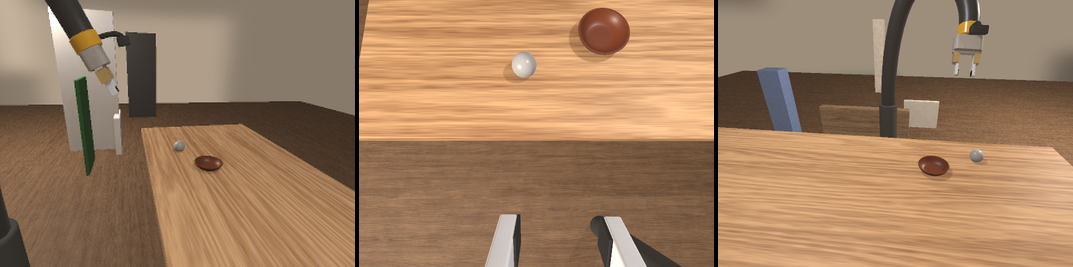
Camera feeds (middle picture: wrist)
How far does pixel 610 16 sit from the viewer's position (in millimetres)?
369

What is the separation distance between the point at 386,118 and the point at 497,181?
74.9cm

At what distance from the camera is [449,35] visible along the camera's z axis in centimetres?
37.6

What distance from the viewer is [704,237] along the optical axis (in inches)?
39.73

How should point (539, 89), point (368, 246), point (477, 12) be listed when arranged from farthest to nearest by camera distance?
point (368, 246) → point (477, 12) → point (539, 89)

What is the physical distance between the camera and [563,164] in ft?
3.50

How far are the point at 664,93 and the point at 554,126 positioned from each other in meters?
0.19

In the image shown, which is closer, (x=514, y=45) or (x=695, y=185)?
(x=514, y=45)

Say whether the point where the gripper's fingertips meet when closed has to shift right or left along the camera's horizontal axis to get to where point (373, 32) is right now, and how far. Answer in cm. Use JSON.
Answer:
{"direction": "left", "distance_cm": 29.9}

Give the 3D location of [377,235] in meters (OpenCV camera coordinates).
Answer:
(-0.742, 0.475, 0.999)

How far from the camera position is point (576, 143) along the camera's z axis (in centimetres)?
108.5

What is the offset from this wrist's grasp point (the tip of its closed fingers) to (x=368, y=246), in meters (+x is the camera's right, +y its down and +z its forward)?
(-0.791, 0.469, 0.871)

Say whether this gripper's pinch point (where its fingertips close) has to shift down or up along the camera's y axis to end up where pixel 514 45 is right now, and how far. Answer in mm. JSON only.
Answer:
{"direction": "up", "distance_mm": 207}

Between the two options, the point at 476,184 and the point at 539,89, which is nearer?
the point at 539,89

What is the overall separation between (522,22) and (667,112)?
293 mm

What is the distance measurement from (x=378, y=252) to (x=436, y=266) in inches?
10.87

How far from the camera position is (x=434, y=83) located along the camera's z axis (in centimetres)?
35.9

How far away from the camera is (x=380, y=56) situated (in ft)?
1.21

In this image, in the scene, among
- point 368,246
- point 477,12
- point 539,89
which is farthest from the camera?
point 368,246

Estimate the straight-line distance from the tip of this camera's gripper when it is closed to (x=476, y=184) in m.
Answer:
0.99

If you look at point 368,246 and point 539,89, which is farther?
point 368,246

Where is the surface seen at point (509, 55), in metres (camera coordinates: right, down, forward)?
(-0.046, -0.135, 0.370)

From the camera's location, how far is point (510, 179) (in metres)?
1.05

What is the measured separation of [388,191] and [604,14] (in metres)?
1.17

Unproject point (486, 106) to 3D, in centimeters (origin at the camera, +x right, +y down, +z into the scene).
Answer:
(-8.3, -4.4, 35.3)

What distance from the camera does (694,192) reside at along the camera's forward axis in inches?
41.19

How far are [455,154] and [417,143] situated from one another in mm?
198
